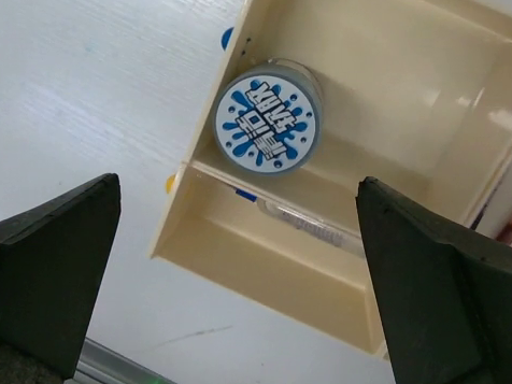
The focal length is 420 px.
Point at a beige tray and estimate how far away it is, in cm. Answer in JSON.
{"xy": [434, 80], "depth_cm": 29.1}
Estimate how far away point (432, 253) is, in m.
0.09
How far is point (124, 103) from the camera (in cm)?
33.1
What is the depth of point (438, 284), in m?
0.08
